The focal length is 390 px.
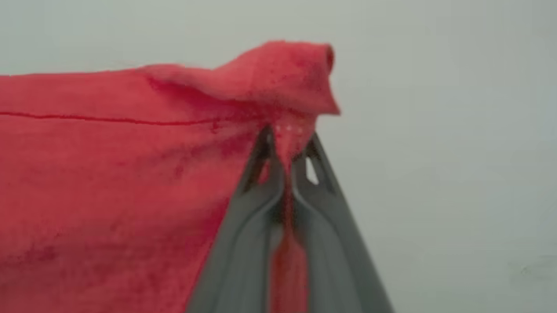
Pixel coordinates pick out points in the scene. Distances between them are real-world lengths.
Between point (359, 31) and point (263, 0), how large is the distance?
145mm

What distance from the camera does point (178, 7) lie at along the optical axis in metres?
0.573

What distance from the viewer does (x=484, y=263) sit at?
0.610m

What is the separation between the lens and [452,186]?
0.576 meters

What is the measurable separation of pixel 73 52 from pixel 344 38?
457 millimetres

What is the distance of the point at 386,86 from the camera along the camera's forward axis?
0.544 m

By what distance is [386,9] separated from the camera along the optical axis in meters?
0.507

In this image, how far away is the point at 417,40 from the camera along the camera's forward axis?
51.1cm

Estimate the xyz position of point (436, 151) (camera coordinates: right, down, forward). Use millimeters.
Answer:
(230, -7, 561)

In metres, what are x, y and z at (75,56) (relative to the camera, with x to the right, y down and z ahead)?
(-0.346, -0.170, 0.644)

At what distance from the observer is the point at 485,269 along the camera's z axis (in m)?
0.613

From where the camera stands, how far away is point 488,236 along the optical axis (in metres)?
0.592

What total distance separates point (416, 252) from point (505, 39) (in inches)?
13.64

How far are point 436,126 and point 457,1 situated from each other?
0.174 meters

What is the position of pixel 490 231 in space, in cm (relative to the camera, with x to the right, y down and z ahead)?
(32.0, 11.3, 58.9)

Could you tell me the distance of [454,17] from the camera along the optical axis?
490 millimetres

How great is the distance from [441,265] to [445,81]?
0.297m
